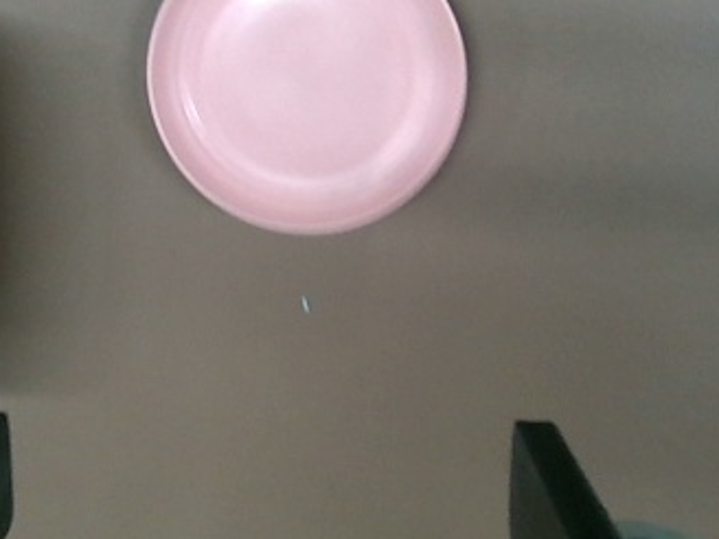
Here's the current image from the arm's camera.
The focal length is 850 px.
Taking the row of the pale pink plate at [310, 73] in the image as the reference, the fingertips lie below it.
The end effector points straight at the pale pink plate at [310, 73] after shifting 6 millimeters right and 74 millimeters up.
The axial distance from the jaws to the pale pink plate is 389 millimeters.
